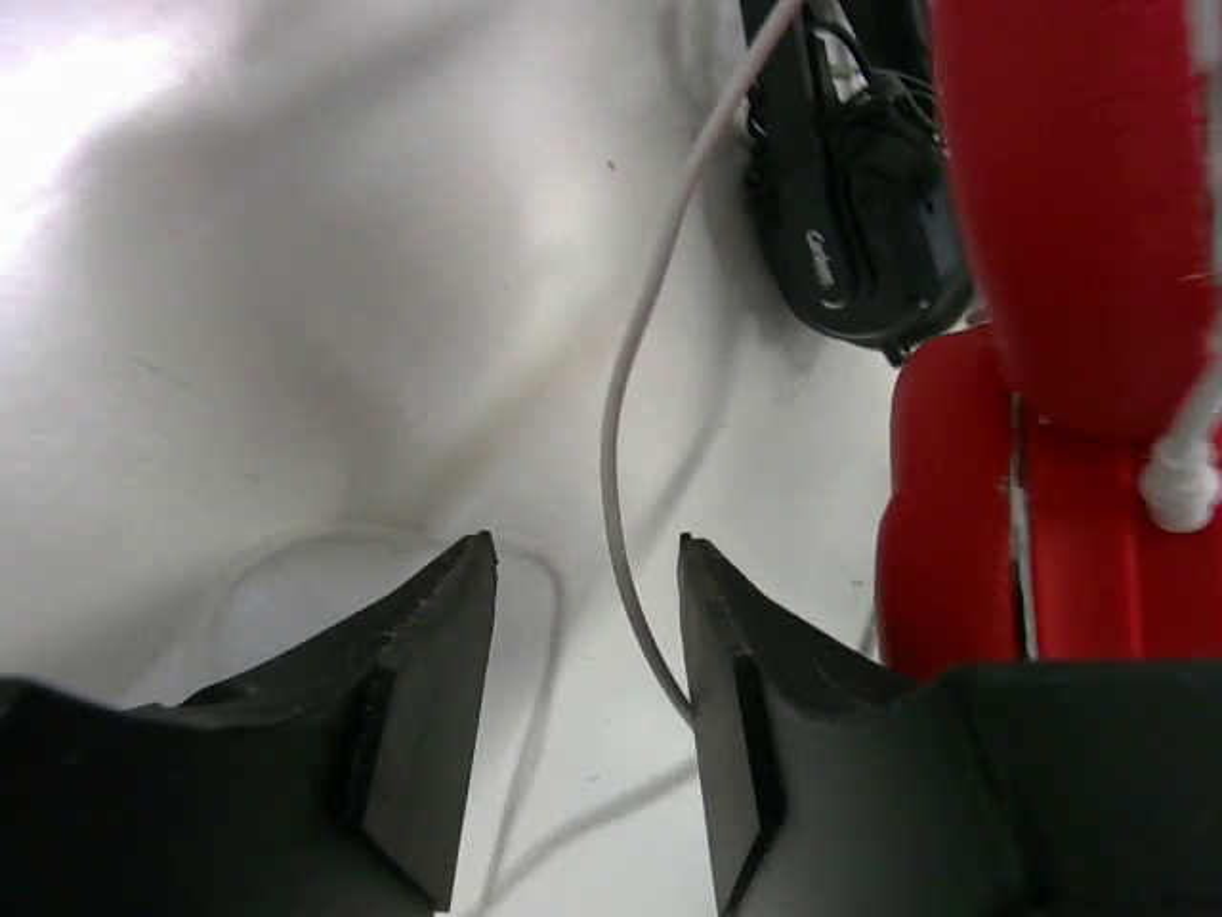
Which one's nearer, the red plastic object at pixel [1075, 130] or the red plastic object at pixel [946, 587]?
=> The red plastic object at pixel [1075, 130] sits closer.
